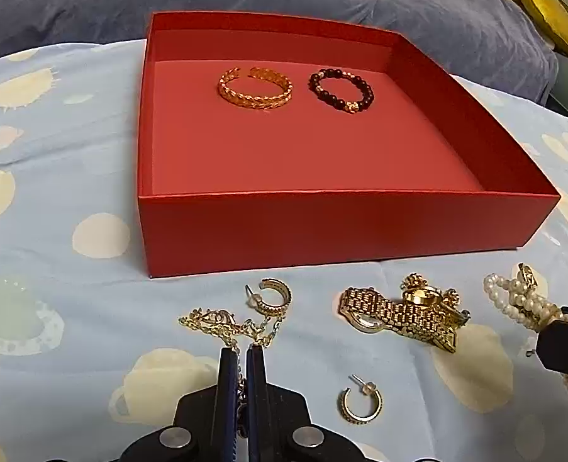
Next, the distance between point column 228, row 213 and point column 430, row 279. I need it in cm. Roughly is fine.
=> 12
What's the camera's distance to point column 525, row 80? I need it in cm. Roughly is fine.
=> 95
Please report the distance between the lens and point column 485, row 457. I need it in cm. Roughly is fine.
=> 14
